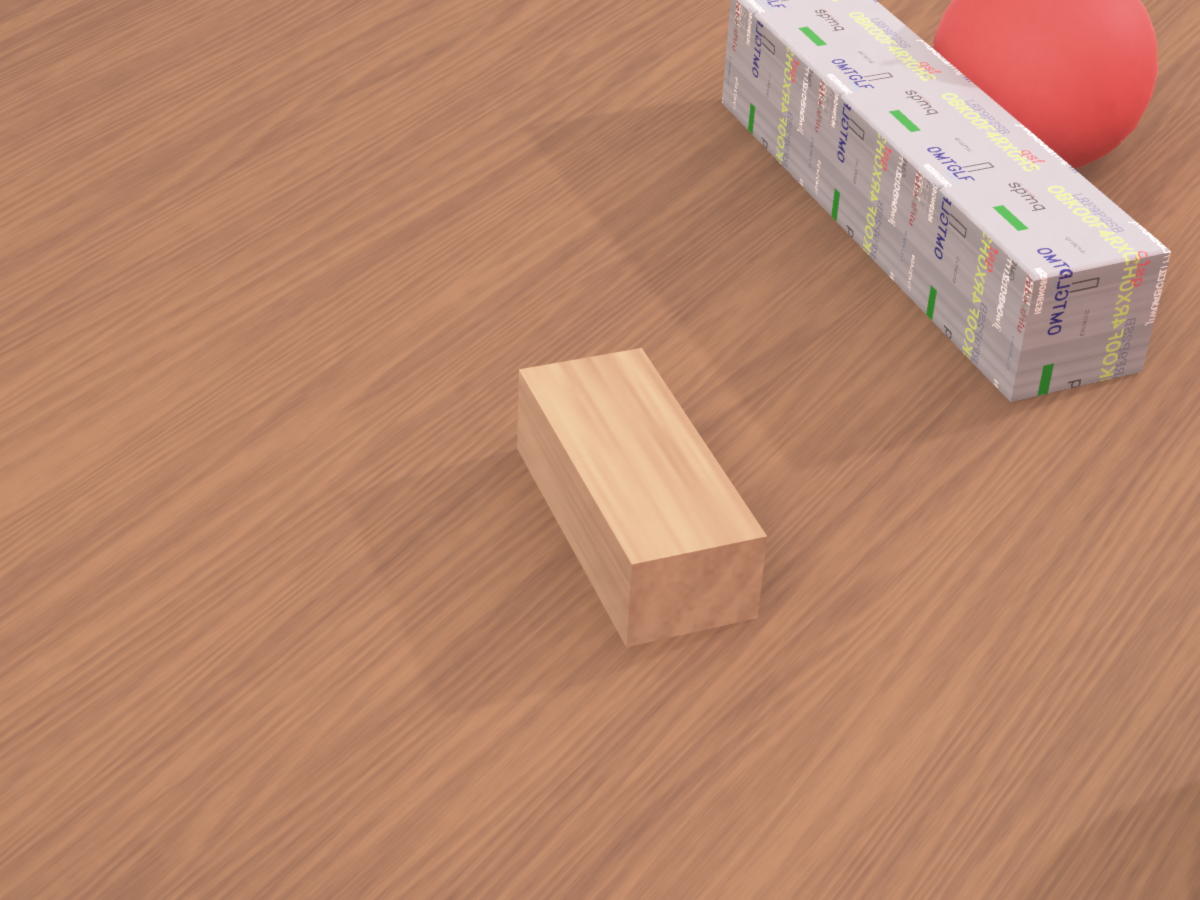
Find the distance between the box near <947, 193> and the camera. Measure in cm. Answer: 57.8 cm.
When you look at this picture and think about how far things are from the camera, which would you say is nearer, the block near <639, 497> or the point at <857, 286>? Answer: The block near <639, 497>.
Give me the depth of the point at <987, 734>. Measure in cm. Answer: 46.8 cm.
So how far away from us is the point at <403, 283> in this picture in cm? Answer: 60.5 cm.
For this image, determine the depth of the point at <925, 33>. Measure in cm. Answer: 74.9 cm.
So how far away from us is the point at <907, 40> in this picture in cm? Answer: 65.3 cm.
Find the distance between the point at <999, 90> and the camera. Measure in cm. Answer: 63.6 cm.
